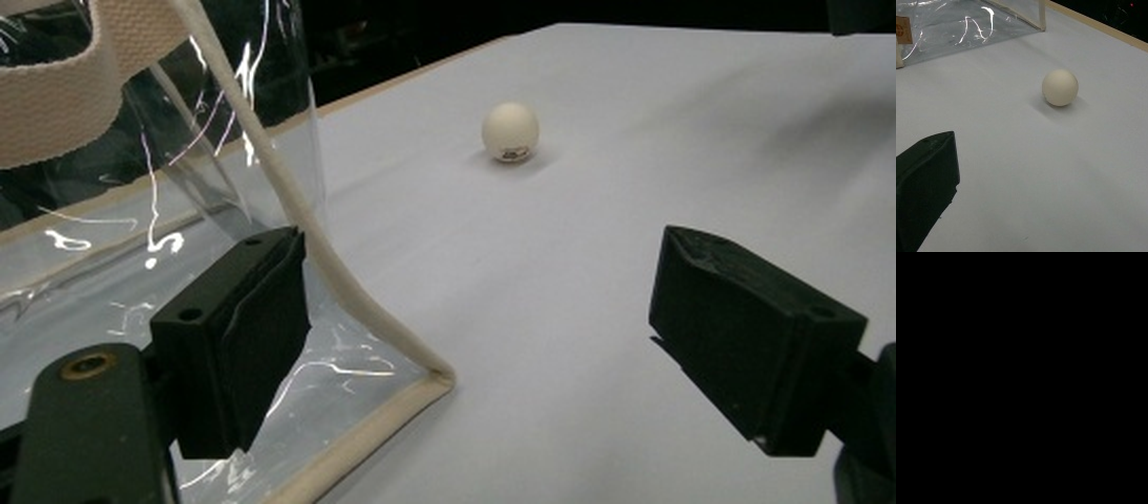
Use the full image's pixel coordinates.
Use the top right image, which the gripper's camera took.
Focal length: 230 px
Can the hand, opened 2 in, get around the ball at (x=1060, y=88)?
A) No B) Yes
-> B)
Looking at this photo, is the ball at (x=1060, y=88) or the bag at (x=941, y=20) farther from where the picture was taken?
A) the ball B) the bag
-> B)
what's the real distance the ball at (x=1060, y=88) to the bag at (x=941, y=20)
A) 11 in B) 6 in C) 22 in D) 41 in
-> A)
